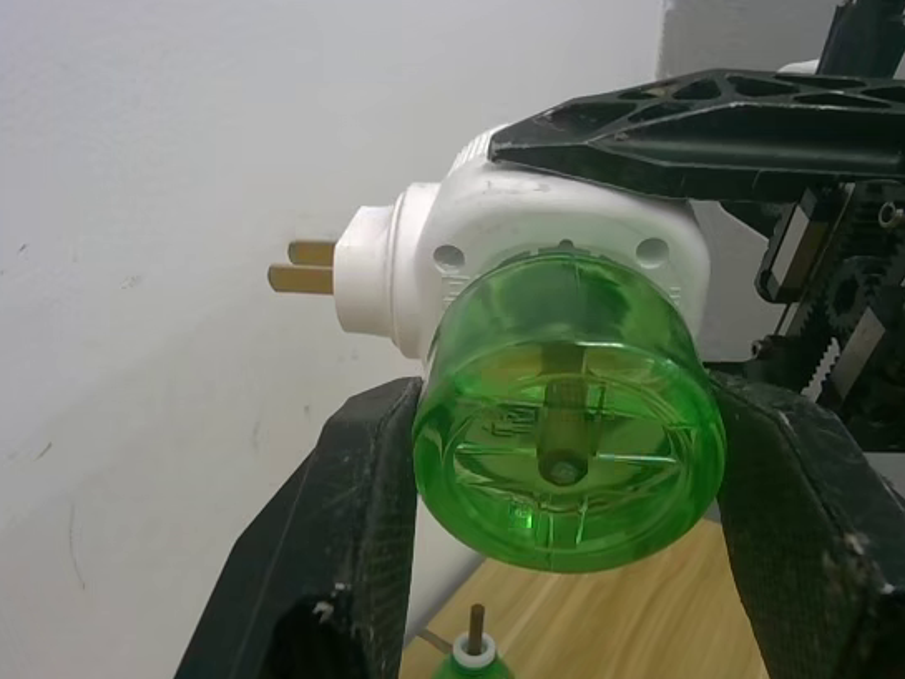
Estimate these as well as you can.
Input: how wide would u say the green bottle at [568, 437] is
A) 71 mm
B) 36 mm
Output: B
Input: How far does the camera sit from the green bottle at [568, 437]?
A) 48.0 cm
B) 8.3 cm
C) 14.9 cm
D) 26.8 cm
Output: B
